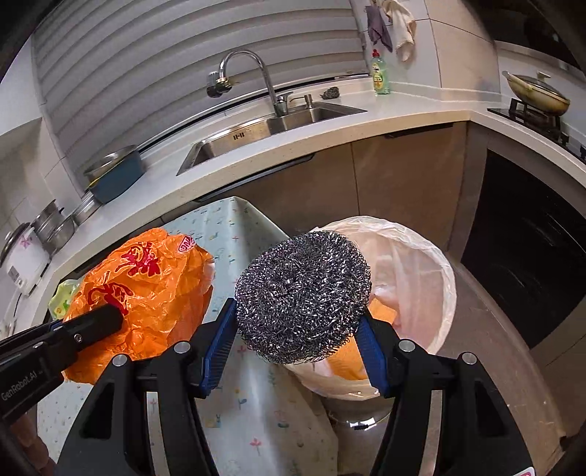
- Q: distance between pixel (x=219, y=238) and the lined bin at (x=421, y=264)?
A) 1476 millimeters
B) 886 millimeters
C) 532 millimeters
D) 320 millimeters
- D) 320 millimeters
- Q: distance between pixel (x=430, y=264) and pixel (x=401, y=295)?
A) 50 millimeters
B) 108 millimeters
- B) 108 millimeters
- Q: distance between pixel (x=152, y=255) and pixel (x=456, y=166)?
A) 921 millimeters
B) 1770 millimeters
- A) 921 millimeters
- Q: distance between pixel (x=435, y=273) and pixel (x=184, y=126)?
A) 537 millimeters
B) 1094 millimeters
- B) 1094 millimeters
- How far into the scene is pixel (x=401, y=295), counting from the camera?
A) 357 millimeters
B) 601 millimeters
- A) 357 millimeters
